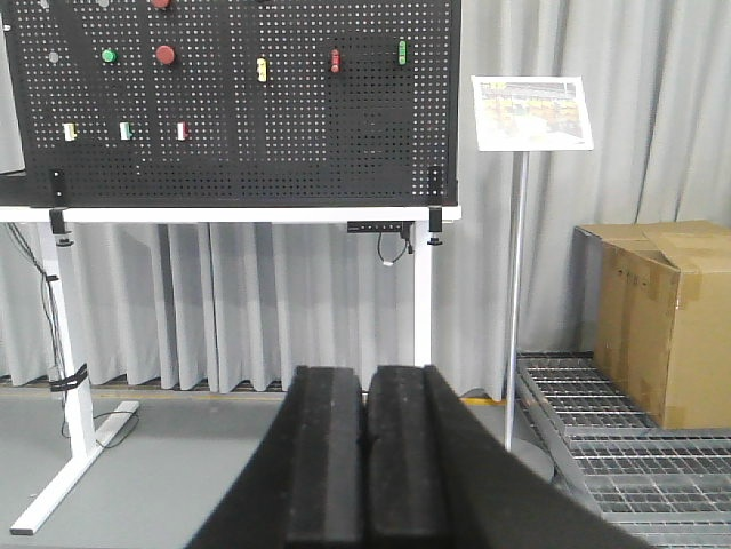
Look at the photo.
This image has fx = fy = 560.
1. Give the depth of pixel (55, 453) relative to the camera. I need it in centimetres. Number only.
180.1
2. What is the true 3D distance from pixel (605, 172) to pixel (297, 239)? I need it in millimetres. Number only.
1129
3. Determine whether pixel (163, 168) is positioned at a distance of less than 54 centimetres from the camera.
no
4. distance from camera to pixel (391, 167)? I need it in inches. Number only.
50.5
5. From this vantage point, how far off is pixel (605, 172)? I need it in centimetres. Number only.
203.3
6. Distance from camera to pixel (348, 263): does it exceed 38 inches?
yes
